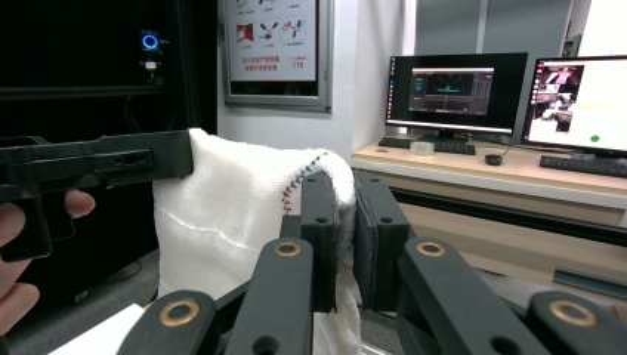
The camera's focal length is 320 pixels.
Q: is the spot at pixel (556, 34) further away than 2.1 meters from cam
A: No
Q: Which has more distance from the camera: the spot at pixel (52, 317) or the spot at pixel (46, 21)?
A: spot at pixel (52, 317)
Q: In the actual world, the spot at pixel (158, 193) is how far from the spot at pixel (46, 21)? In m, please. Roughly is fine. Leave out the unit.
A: 1.4
